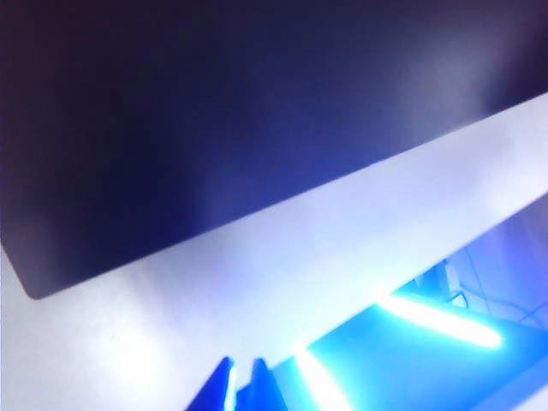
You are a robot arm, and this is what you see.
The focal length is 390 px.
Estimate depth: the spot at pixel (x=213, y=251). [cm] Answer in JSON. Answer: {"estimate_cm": 20.4}
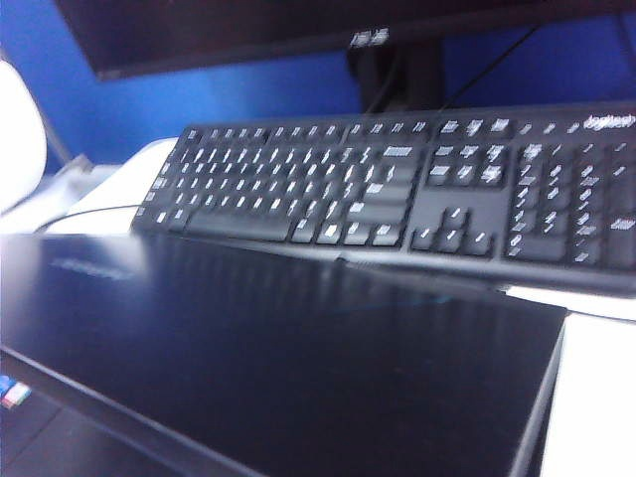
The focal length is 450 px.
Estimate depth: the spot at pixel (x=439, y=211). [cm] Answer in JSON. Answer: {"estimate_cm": 34.0}
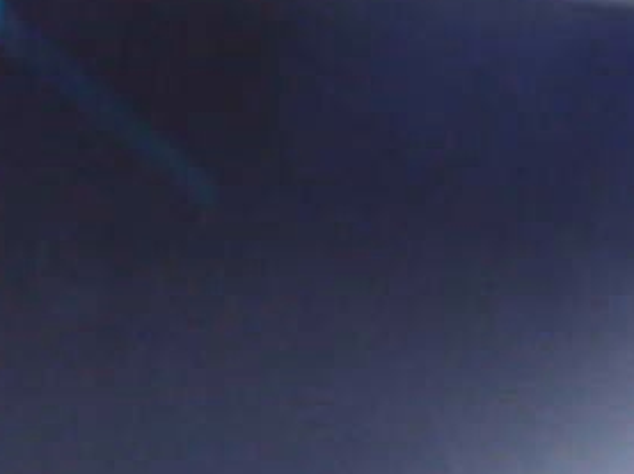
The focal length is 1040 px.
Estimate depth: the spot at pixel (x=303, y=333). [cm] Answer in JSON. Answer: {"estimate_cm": 19.3}
